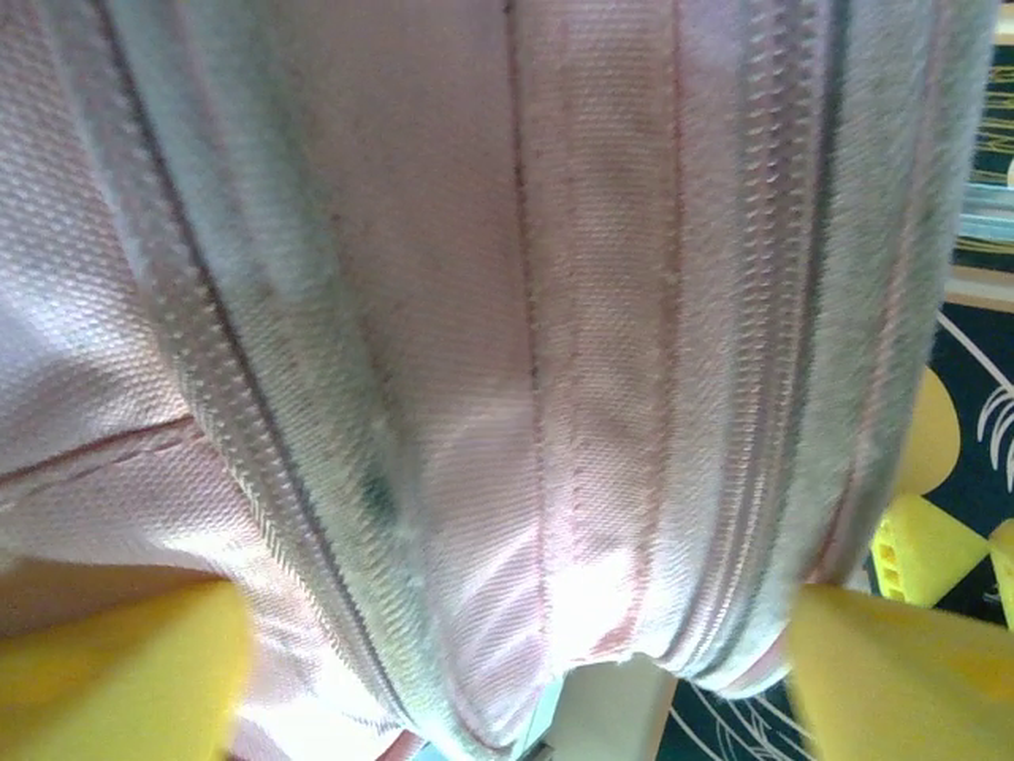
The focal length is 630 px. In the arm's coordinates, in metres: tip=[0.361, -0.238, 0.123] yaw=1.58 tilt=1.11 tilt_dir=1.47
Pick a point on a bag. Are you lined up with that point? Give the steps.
Bag: pixel (555, 317)
Where the gripper would land if it went straight down: (471, 594)
Offset right in the image: about 0.017 m
Offset up in the image: about 0.042 m
Image right, in the arm's axes = (cos(yaw), sin(yaw)) = (cos(1.58), sin(1.58)) = (-0.009, 1.000)
Image up, in the arm's axes = (-sin(yaw), cos(yaw)) = (-1.000, -0.009)
Move = offset right * image right + offset up * image up = 0.017 * (-0.009, 1.000) + 0.042 * (-1.000, -0.009) = (-0.042, 0.017) m
New position = tip + move = (0.361, -0.238) + (-0.042, 0.017) = (0.319, -0.221) m
Distance to move = sqrt((-0.042)^2 + 0.017^2) = 0.045 m
Lined up (within 0.02 m)? 0.045 >= 0.02, so no
